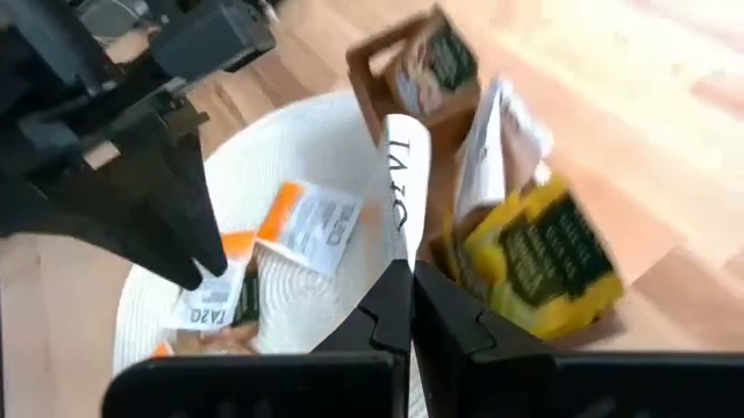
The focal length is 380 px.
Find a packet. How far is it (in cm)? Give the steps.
Location: (306, 230)
Edges: (293, 260), (323, 187)
Apparent size = sqrt((323 - 293)^2 + (260 - 187)^2) = 79 px
Actual size ≈ 6.5 cm
Depth = focal length * actual size / apparent size = 380 * 6.5 / 79 = 31.3 cm
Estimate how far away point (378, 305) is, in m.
0.074
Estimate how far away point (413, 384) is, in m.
0.230
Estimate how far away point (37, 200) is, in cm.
14.9
